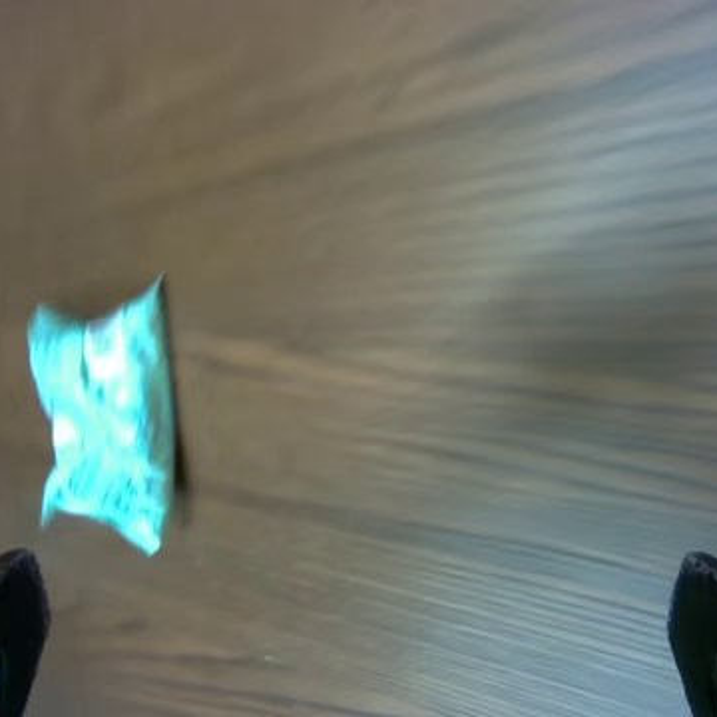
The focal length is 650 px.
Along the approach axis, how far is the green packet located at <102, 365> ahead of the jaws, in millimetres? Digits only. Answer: 198
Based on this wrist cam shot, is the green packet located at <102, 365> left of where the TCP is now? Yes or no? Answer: Yes.
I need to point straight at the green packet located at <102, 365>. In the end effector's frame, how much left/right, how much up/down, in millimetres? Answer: 118 left; 58 down
